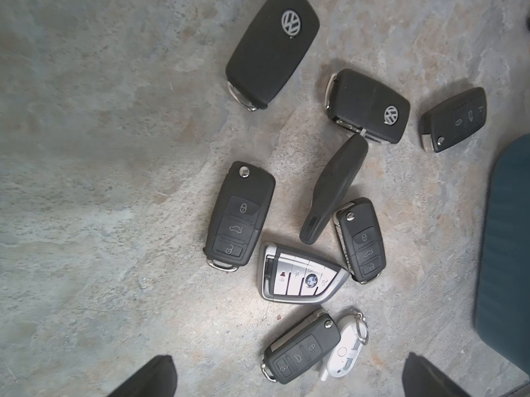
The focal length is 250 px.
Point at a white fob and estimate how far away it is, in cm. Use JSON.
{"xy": [337, 363], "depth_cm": 21.7}
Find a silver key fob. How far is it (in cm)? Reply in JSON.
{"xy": [301, 279], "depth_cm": 18.5}
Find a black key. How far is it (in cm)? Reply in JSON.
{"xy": [456, 118], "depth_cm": 19.8}
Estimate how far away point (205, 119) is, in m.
0.153
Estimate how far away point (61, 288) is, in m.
0.147
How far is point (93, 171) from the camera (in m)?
0.140
